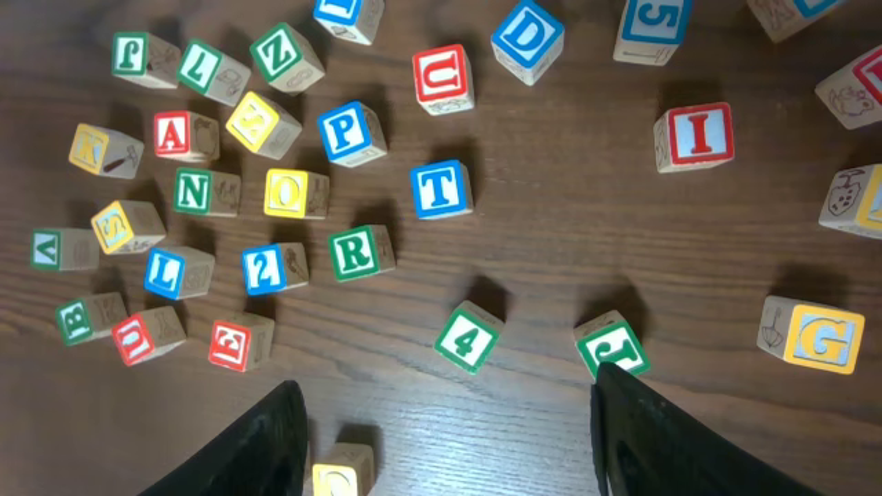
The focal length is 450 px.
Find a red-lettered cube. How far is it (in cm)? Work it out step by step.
Location: (693, 128)
Edges: (690, 107), (697, 169)
Apparent span = sqrt((697 - 690)^2 + (169 - 107)^2) = 62 px
Real span ≈ 3.2 cm
Distance from the camera = focal length * real span / apparent span = 450 * 3.2 / 62 = 23.2 cm
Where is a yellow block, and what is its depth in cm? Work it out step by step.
Location: (252, 121)
Edges: (238, 140), (266, 102)
Apparent span = sqrt((266 - 238)^2 + (140 - 102)^2) = 47 px
Real span ≈ 3.1 cm
Distance from the camera = focal length * real span / apparent span = 450 * 3.1 / 47 = 29.7 cm
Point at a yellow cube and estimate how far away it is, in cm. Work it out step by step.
Location: (298, 188)
Edges: (265, 191), (328, 197)
Apparent span = sqrt((328 - 265)^2 + (197 - 191)^2) = 63 px
Real span ≈ 4.0 cm
Distance from the camera = focal length * real span / apparent span = 450 * 4.0 / 63 = 28.6 cm
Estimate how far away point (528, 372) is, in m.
0.282
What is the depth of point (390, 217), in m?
0.301
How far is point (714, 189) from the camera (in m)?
0.254
